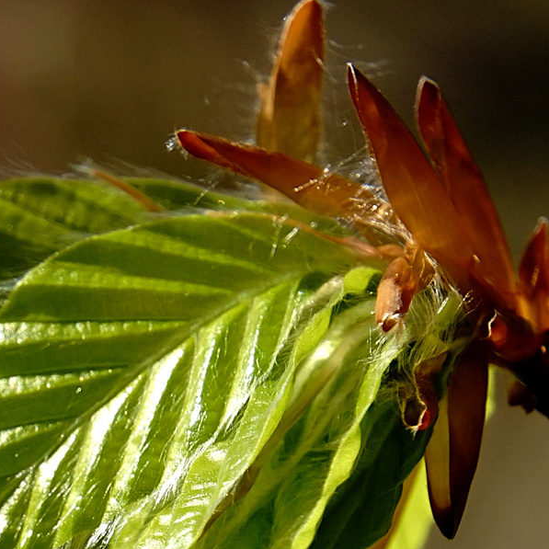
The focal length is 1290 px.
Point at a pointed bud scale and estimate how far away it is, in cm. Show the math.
Pixel: (466, 193)
Endpoints: (421, 80), (517, 313)
Size in the image = √((517 − 421)² + (313 − 80)²) = 252 px
Actual size ≈ 1.5 cm
Distance from the camera = focal length × actual size / size in the image = 1290 × 1.5 / 252 = 7.7 cm
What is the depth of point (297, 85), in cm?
8.4
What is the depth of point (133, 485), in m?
0.07
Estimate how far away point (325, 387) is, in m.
0.08
